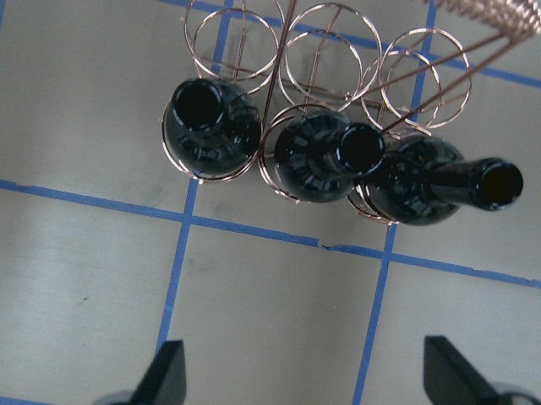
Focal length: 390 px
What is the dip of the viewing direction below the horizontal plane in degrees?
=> 86°
